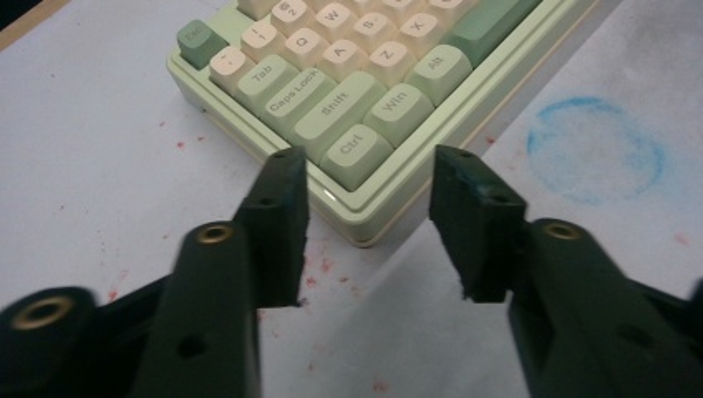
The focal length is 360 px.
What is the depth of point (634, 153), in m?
0.132
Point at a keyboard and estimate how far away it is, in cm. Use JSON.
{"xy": [367, 80], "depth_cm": 13.8}
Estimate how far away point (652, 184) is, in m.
0.126
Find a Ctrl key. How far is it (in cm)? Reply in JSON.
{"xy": [360, 151], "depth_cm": 12.6}
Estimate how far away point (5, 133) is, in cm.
23.3
